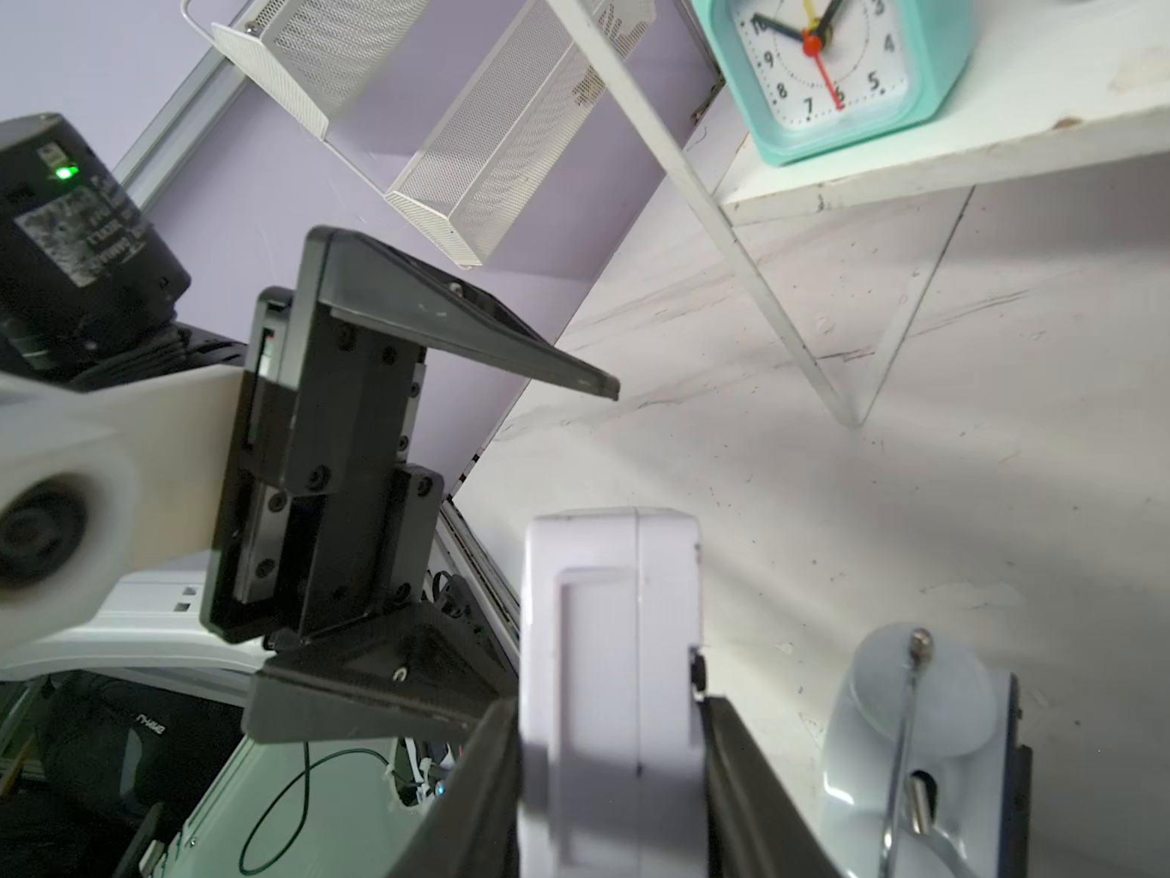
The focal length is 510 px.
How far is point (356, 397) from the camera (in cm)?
15.4
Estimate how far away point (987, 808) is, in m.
0.126
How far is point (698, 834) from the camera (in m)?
0.076
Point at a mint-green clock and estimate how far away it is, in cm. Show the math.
Pixel: (836, 70)
Edge pixels: (727, 82), (953, 82)
Span in pixels = 953 - 727 = 226 px
True span ≈ 6.6 cm
Distance = focal length · true span / span in pixels = 510 · 6.6 / 226 = 14.9 cm
